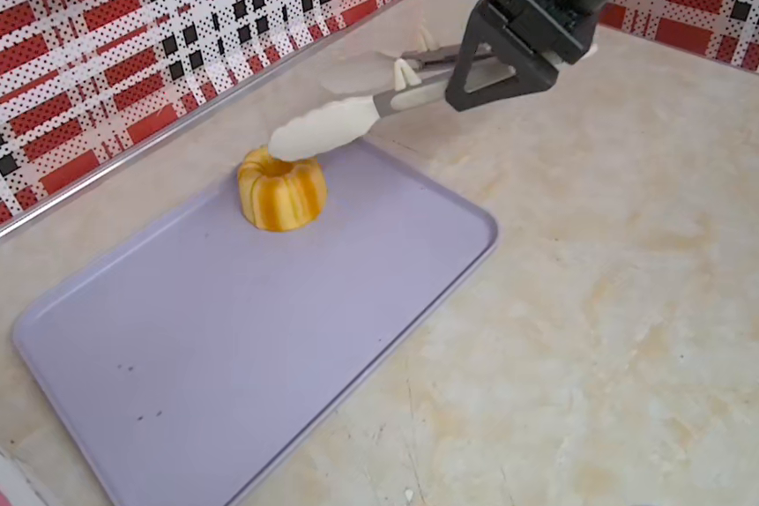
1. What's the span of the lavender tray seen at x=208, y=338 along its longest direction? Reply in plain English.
That's around 38.1 cm.
